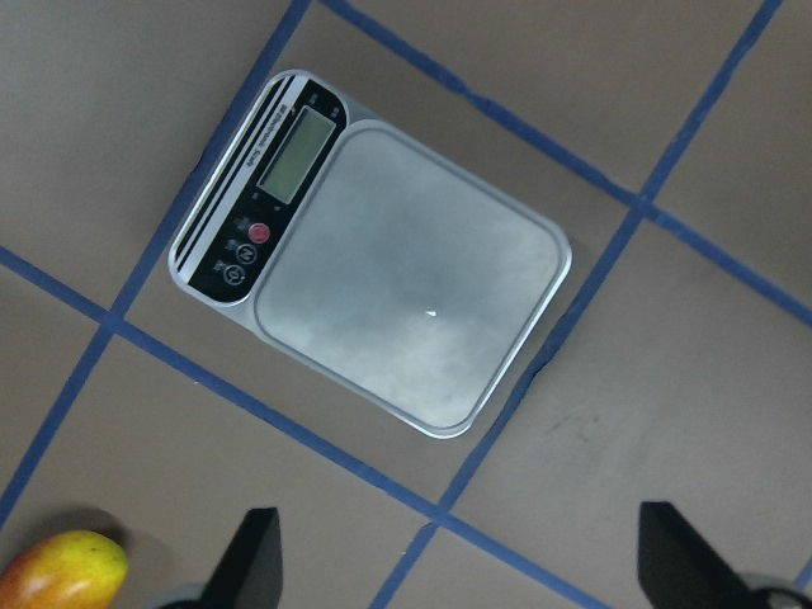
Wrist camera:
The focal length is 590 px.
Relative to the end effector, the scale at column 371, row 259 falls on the left.
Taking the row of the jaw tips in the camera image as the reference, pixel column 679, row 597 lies below it.
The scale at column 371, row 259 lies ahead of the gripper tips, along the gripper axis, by 177mm.
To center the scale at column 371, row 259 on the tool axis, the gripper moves 34mm left and 66mm up.
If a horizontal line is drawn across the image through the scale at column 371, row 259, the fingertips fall below it.
